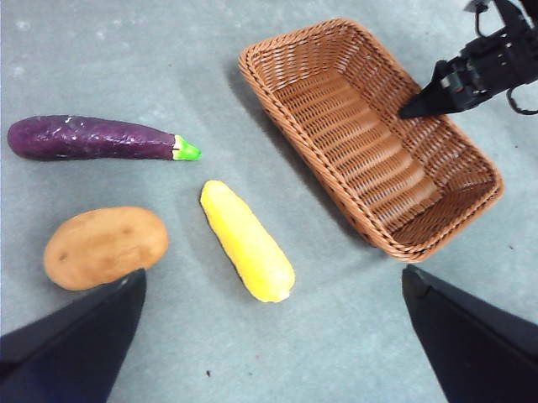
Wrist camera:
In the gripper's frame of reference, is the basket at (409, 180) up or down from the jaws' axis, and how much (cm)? 6.8 centimeters down
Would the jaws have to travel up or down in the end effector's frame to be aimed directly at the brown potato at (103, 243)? Down
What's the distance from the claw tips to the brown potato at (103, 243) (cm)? ~20.6 centimeters
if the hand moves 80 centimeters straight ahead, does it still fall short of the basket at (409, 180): No
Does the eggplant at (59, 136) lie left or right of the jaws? Left
